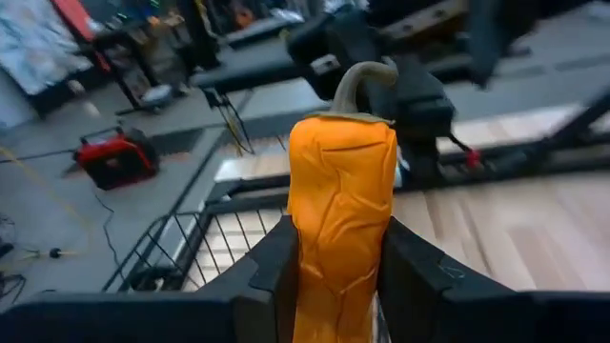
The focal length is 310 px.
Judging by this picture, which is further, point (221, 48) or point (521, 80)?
point (521, 80)

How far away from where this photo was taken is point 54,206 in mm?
2549

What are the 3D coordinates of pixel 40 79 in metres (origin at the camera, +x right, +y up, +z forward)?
(-4.083, 1.448, 4.665)

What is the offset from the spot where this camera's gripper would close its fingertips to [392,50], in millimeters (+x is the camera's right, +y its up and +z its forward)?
(50, 107, 108)

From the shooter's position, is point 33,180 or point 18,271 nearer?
point 18,271

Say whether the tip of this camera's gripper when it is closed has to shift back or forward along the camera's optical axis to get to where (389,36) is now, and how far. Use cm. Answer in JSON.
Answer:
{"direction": "forward", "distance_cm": 10.1}

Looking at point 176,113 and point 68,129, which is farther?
point 68,129

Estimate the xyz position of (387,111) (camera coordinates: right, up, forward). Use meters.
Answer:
(0.046, 0.036, 0.178)

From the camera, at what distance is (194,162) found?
254.0cm

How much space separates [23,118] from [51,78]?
73.6cm

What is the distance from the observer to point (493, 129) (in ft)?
1.804

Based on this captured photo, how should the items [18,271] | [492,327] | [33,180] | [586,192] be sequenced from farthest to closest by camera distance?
1. [33,180]
2. [18,271]
3. [586,192]
4. [492,327]

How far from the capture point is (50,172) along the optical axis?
122.77 inches

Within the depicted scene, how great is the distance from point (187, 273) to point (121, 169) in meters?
2.378

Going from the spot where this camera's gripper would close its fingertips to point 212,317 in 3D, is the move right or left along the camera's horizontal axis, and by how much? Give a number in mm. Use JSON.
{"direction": "left", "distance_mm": 21}

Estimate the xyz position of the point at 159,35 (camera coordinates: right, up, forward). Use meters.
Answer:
(-1.902, 1.780, 3.931)

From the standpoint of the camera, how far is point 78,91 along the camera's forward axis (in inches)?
194.14

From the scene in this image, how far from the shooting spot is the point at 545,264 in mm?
341

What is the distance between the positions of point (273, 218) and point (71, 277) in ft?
6.356

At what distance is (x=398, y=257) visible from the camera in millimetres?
80

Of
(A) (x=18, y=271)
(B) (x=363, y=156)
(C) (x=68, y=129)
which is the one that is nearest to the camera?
(B) (x=363, y=156)

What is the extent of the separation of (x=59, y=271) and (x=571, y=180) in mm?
2463

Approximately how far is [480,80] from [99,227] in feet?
8.410

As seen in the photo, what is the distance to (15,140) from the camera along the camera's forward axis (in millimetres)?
4103

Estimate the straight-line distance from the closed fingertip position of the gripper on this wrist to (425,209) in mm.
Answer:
376

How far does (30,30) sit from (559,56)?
6487 mm

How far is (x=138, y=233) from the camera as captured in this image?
1.980 meters
